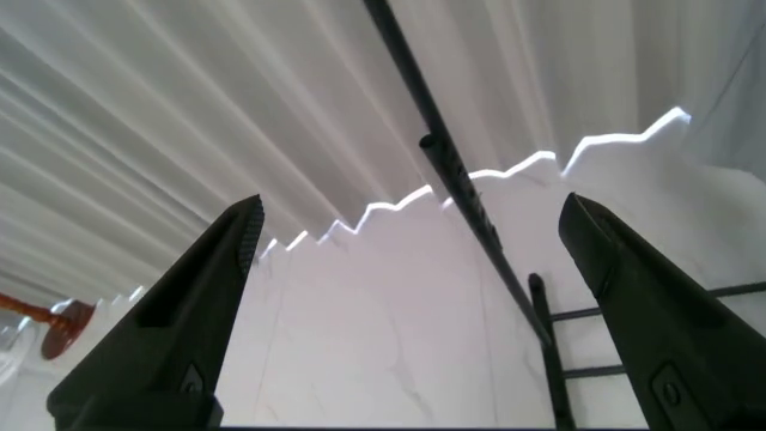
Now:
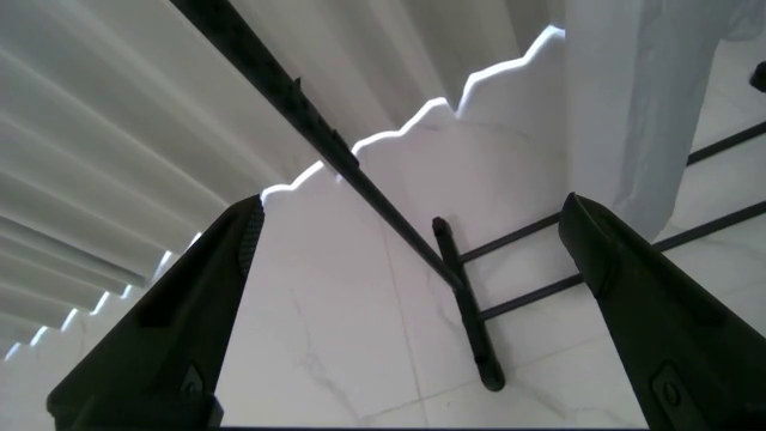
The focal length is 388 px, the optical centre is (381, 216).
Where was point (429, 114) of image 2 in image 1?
[536, 165]
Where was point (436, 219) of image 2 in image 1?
[532, 275]
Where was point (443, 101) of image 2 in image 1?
[552, 156]
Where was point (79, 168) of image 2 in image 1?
[229, 168]
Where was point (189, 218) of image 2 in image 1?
[298, 218]
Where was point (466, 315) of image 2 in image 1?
[550, 370]
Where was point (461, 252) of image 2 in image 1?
[552, 311]
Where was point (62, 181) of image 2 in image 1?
[213, 176]
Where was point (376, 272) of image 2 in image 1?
[468, 308]
